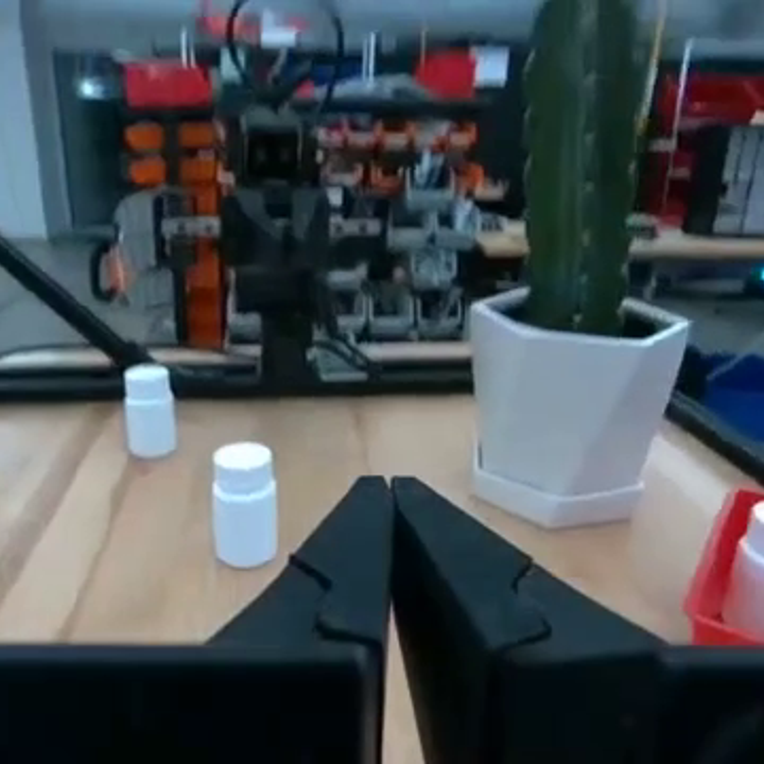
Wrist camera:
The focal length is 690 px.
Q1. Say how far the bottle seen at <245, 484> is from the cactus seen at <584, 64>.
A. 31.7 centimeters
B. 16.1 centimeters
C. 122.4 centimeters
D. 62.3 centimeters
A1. A. 31.7 centimeters

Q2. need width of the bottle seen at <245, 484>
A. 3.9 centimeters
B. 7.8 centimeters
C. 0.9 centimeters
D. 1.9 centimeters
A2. A. 3.9 centimeters

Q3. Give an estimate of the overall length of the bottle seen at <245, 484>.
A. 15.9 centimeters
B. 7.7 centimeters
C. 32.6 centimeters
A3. B. 7.7 centimeters

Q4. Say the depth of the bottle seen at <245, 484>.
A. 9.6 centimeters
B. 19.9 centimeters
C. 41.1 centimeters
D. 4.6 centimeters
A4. C. 41.1 centimeters

